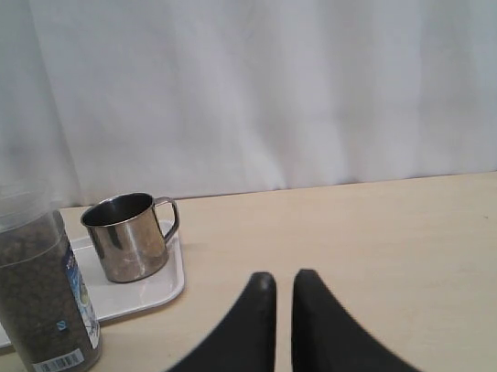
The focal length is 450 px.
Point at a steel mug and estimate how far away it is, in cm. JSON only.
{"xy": [121, 224], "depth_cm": 52.3}
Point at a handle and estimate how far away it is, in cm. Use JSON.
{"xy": [164, 200], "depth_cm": 62.9}
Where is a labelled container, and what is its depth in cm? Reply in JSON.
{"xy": [27, 273], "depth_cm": 36.9}
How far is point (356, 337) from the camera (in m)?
0.08
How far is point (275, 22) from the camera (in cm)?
65.9
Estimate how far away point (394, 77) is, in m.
0.69
